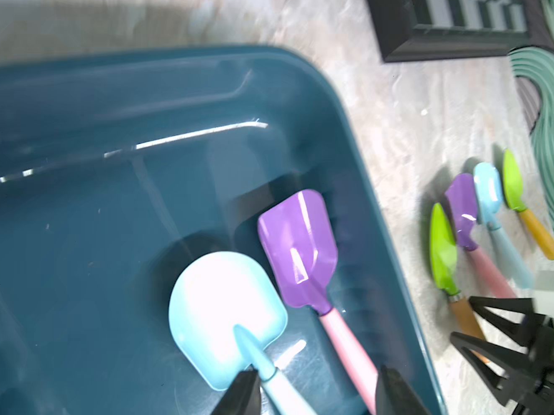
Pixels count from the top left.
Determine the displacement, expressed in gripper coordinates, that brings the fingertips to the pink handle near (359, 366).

right 37 millimeters, then down 134 millimeters, then forward 106 millimeters

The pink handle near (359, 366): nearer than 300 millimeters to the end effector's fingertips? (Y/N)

Y

